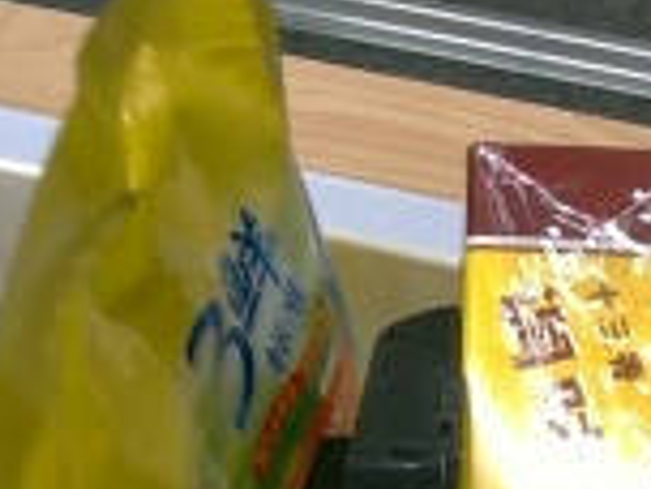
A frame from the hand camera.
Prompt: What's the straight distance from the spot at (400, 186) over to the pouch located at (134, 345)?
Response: 27.5 cm.

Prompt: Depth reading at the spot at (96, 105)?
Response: 11.8 cm.

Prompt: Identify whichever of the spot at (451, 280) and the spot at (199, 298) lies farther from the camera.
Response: The spot at (451, 280).

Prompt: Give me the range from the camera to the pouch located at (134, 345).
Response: 11.5 cm.

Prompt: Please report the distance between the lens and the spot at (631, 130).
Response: 39.0 cm.

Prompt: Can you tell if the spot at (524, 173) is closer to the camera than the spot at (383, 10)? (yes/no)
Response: Yes.

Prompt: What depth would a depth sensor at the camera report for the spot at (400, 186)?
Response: 38.2 cm.

